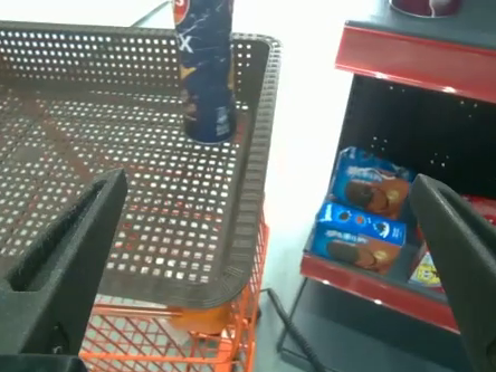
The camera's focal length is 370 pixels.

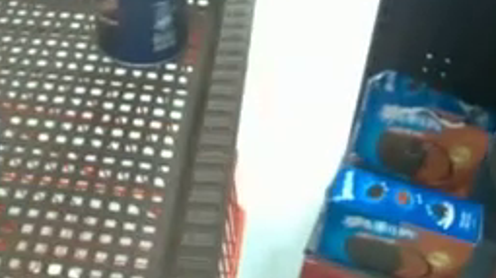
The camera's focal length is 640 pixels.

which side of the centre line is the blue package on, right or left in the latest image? right
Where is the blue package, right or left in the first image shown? right
